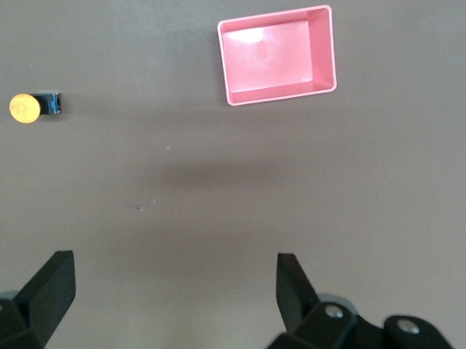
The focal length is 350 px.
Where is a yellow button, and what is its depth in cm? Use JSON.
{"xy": [24, 106], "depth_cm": 44.4}
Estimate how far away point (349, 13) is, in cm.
49.5
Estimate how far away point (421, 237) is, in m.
0.572
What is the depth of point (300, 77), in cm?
51.3
